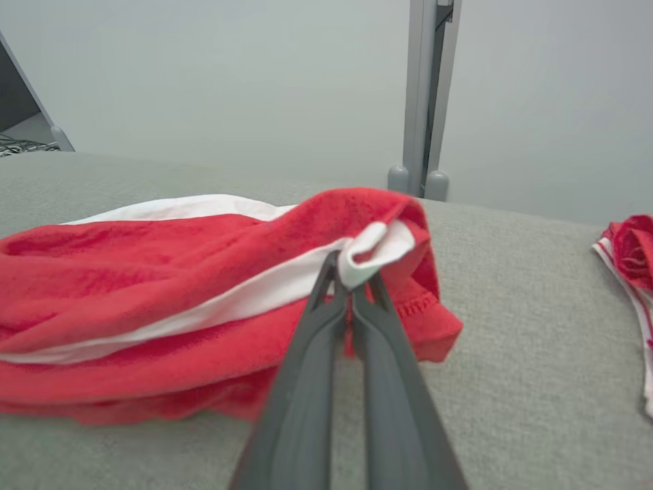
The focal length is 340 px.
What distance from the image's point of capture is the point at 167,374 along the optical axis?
136mm

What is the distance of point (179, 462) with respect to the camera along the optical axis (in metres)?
0.155

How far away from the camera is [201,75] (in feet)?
2.140

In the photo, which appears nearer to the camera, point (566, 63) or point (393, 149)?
point (566, 63)

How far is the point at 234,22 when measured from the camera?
556 mm

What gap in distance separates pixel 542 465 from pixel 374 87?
52.1 centimetres

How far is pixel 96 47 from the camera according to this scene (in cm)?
71.9

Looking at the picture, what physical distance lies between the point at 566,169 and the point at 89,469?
61.4 cm

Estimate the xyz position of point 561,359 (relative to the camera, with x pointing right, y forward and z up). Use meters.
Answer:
(0.129, 0.173, -0.063)

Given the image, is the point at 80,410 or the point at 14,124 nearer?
the point at 80,410

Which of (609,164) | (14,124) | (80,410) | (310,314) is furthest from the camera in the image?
(14,124)

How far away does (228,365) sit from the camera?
125 millimetres

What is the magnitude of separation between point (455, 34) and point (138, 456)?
54.1 centimetres

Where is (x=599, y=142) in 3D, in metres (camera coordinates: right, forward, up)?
(0.388, 0.438, 0.146)

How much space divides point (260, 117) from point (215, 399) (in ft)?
1.941

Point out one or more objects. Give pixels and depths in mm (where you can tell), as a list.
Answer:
- grey post (423, 95): 507 mm
- garment (124, 292)

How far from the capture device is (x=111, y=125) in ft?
2.836

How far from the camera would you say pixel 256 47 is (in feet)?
1.863
